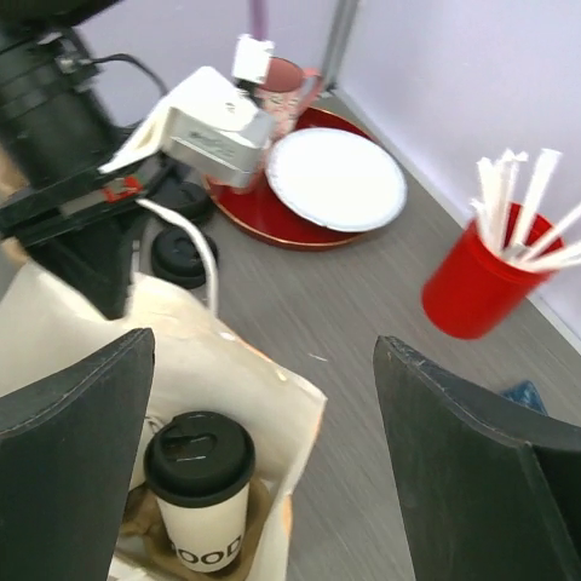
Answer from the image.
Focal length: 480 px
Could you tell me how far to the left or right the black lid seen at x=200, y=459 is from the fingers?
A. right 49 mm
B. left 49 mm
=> B
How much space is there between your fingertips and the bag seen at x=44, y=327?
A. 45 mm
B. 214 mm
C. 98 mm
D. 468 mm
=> B
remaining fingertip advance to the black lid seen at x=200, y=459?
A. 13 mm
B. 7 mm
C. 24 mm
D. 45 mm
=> D
